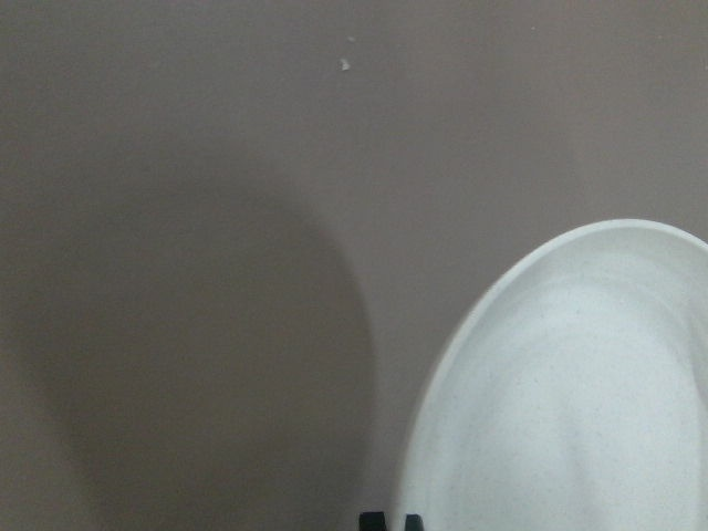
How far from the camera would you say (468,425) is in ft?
0.60

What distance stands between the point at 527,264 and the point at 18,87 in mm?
195

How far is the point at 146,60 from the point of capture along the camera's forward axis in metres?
0.20

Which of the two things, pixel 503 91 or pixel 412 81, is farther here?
pixel 503 91

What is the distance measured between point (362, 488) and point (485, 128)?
22.2 centimetres

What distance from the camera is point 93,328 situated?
0.19 metres

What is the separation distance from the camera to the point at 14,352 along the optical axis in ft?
0.57

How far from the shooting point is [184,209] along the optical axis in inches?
8.26

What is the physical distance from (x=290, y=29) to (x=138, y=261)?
0.13 metres

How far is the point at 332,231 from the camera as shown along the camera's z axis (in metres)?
0.25

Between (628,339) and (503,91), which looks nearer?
(628,339)

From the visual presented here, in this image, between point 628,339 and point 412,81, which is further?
point 412,81

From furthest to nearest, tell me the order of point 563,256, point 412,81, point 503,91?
point 503,91 → point 412,81 → point 563,256

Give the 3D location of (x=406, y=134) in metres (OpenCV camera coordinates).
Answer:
(0.029, -0.074, 0.283)

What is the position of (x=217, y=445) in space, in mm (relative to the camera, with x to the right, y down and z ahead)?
(-57, 73, 213)

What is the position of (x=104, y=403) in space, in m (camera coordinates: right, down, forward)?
(-0.092, 0.050, 0.189)

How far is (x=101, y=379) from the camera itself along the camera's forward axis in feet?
0.62

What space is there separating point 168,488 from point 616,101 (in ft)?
1.36

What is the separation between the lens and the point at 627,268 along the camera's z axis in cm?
21.1

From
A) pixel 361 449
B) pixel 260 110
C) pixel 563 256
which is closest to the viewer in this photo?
pixel 563 256

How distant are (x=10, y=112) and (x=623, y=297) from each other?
24.1cm

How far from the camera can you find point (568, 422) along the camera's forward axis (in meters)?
0.20

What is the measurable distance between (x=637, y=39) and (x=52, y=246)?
1.547 ft
